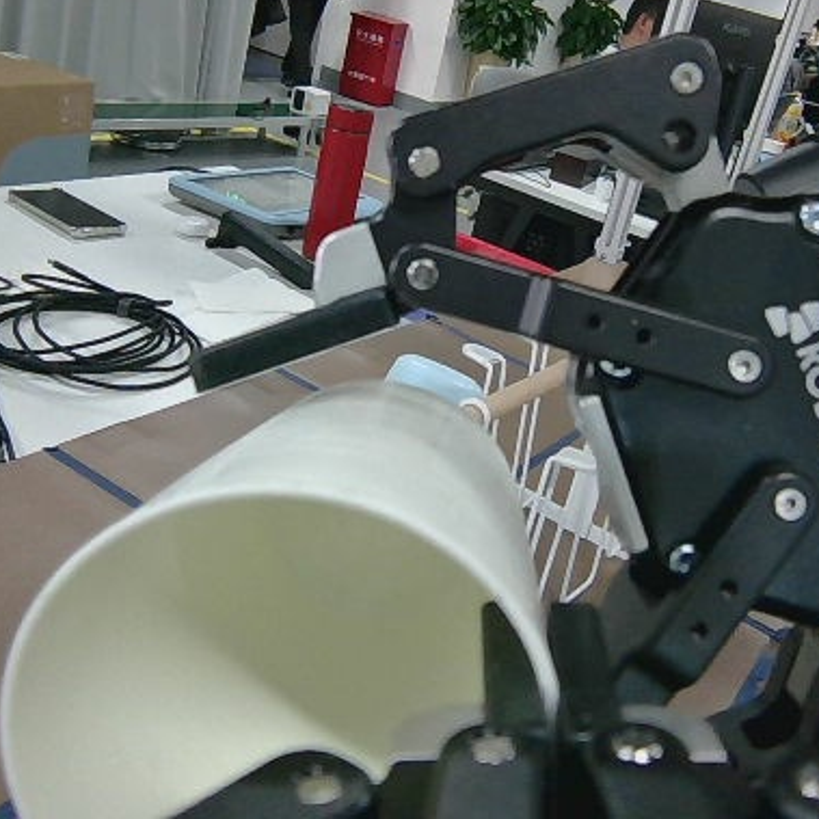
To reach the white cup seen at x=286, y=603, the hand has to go left.
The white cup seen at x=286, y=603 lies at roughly 200 millimeters from the camera.
